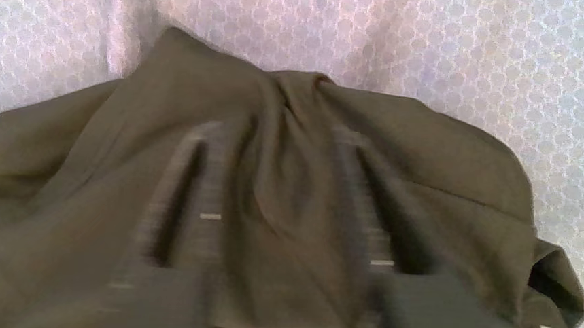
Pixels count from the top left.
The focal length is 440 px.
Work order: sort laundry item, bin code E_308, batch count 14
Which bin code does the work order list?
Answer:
The work order lists bin code E_308.
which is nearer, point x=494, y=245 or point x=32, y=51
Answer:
point x=494, y=245
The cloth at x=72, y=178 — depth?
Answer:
approx. 6.6 in
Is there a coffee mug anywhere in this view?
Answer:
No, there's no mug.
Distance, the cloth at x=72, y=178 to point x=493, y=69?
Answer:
approx. 7.3 in
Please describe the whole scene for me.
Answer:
A dark olive-brown fabric item, bunched into folds, fills most of the view. It rests on a light surface with a repeating pattern of small rounded cells. Two out-of-focus gripper fingers reach in from the bottom, each with a small pale mark.
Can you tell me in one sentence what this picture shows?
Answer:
A crumpled olive-brown piece of fabric lies on a pale, patterned surface, with blurry gripper fingers in front of it.
